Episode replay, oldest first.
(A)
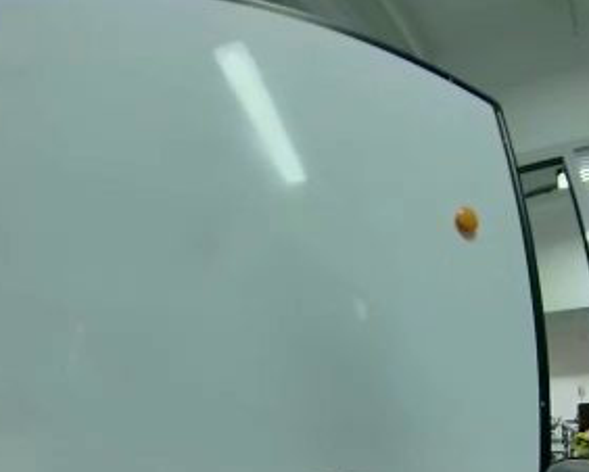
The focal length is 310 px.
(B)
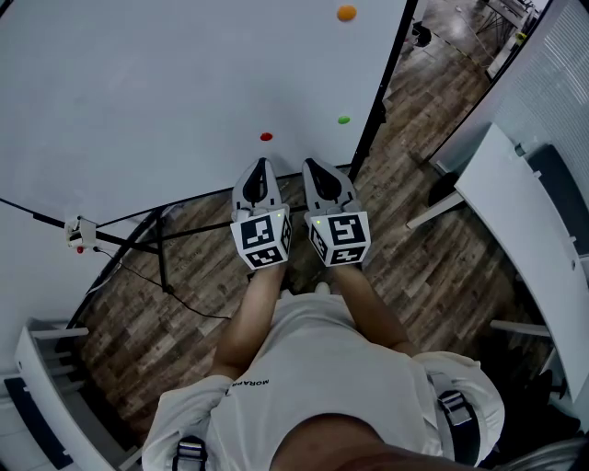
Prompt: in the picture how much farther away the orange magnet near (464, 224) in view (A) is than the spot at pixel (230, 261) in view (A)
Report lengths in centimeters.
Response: 7.8cm

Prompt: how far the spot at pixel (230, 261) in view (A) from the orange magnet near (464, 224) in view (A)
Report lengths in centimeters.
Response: 24.0cm

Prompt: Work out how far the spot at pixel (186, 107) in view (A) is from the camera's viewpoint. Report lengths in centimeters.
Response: 29.1cm

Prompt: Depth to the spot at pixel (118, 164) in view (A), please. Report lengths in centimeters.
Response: 24.9cm

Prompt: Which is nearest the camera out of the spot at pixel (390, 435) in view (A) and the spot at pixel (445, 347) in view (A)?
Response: the spot at pixel (390, 435) in view (A)

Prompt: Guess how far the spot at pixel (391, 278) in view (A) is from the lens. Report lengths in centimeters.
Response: 26.0cm

